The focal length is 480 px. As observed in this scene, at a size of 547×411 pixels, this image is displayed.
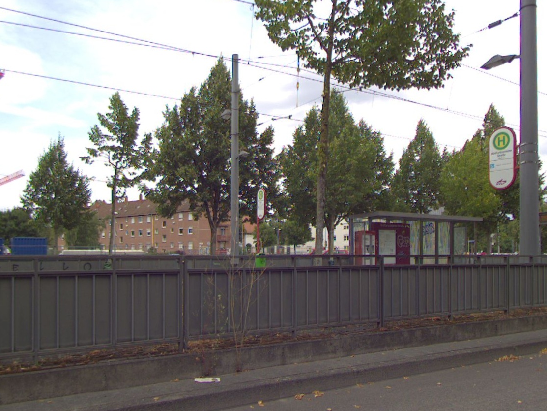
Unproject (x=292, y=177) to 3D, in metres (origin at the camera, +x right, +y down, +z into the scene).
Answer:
(1.29, -1.85, 35.00)

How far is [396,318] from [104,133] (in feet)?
42.8

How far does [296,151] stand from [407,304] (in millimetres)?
33029

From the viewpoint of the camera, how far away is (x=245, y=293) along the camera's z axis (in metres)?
5.35

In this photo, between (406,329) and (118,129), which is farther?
(118,129)

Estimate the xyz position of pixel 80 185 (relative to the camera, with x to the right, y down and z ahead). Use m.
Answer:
(-10.96, -1.08, 27.02)

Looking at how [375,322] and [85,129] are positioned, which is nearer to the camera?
[375,322]

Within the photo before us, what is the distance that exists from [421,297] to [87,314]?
15.2ft

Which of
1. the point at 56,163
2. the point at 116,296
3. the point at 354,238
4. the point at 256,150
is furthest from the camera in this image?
the point at 256,150

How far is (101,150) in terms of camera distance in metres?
16.3

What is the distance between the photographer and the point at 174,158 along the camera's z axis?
97.1 ft

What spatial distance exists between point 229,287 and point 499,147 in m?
7.10

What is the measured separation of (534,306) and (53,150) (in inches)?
973

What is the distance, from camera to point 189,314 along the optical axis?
4.97 meters

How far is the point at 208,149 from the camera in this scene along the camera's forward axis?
97.9ft

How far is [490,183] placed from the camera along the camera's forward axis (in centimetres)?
1001

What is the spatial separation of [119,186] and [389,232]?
531 inches

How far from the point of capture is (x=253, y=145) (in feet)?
106

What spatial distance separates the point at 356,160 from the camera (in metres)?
21.3

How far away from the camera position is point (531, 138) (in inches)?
372

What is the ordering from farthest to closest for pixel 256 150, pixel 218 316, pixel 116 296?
pixel 256 150 > pixel 218 316 > pixel 116 296

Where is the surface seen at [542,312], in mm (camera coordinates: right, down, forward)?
(4594, 1771, 8443)

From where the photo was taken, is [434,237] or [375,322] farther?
[434,237]
